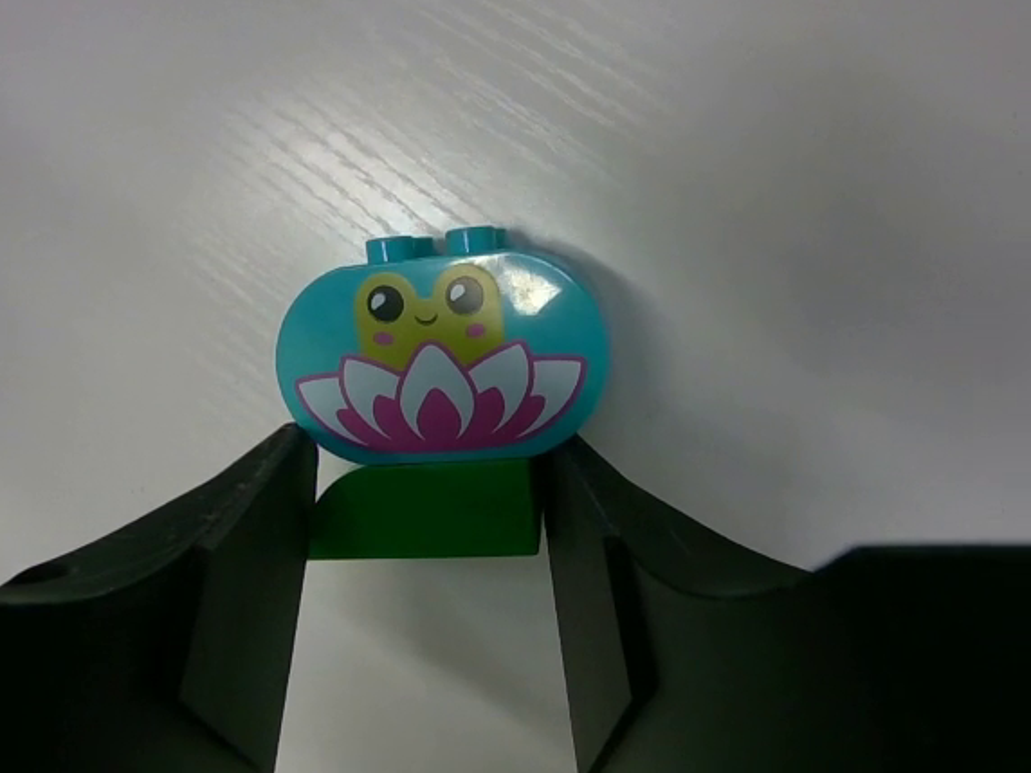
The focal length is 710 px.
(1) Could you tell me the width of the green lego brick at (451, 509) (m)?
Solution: 0.018 metres
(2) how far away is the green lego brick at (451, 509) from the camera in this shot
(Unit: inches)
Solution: 5.2 inches
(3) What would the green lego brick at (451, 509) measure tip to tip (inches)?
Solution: 1.7 inches
